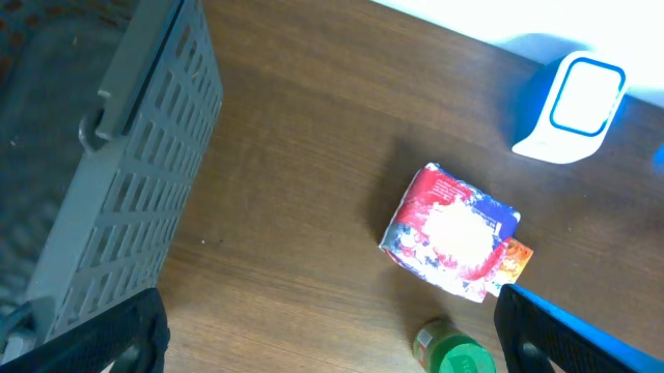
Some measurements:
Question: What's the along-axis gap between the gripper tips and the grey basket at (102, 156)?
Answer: 86mm.

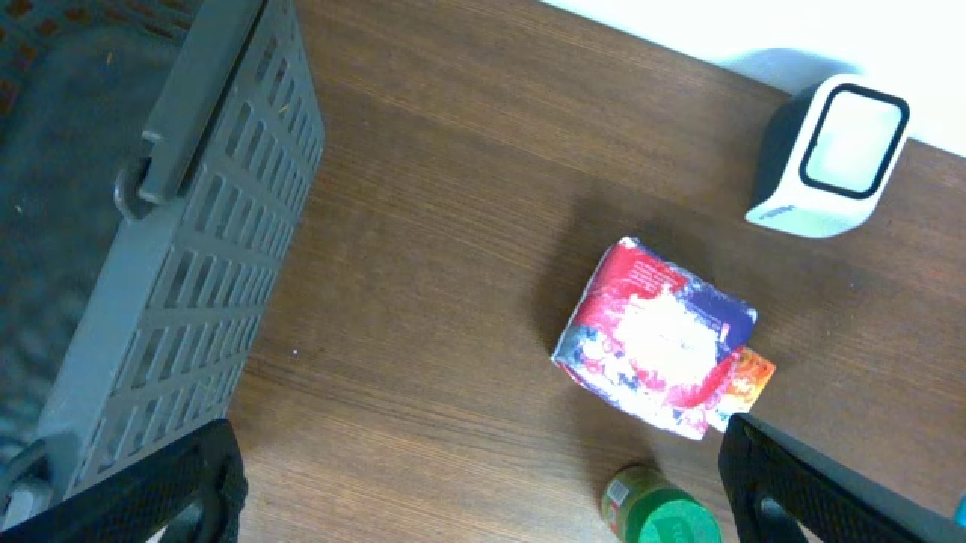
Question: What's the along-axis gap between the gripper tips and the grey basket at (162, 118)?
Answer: 103mm.

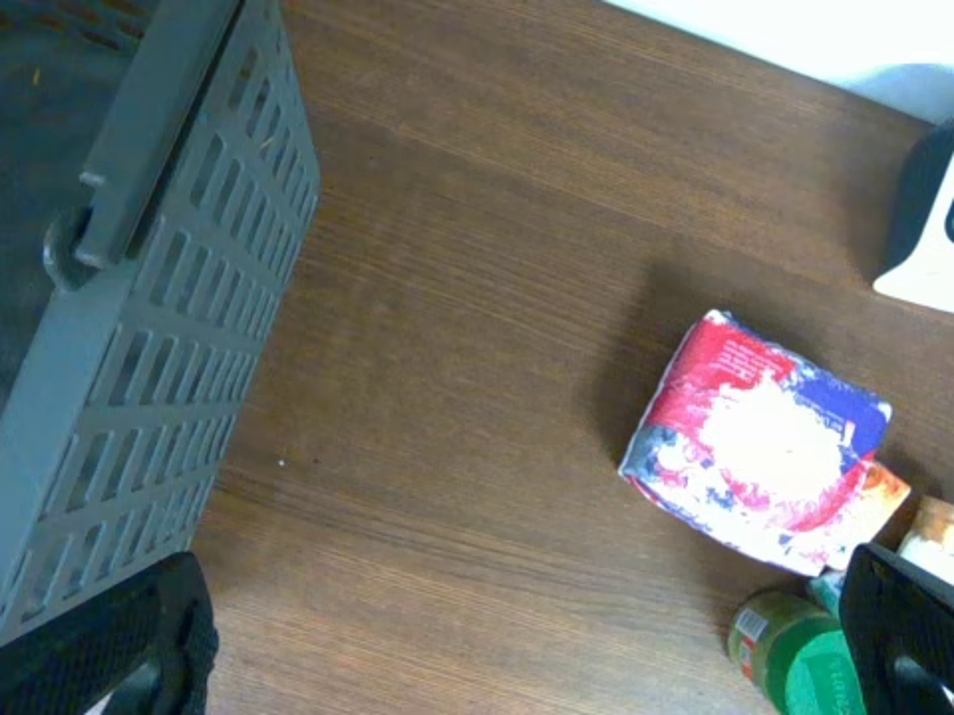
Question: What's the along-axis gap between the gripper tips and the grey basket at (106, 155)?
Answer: 114mm.

